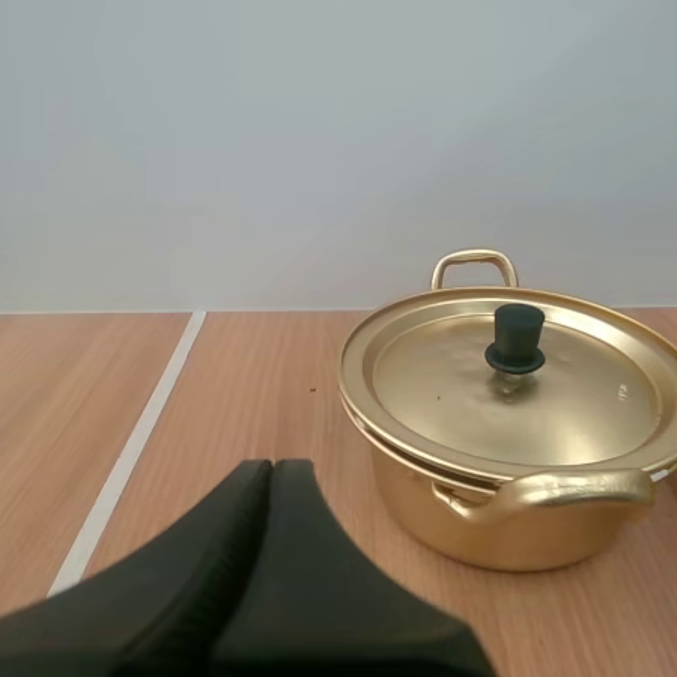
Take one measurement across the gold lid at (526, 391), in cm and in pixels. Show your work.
Actual size ≈ 16.9 cm
Opposite edges: (371, 315), (676, 465)
Size in the image = √((676 - 371)² + (465 - 315)²) = 340 px
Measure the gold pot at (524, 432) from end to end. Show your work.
Actual size ≈ 16.7 cm
Opposite edges: (378, 311), (640, 516)
Size in the image = √((640 - 378)² + (516 - 311)²) = 333 px
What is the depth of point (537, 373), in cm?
27.3
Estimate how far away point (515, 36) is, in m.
0.388
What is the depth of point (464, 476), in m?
0.224
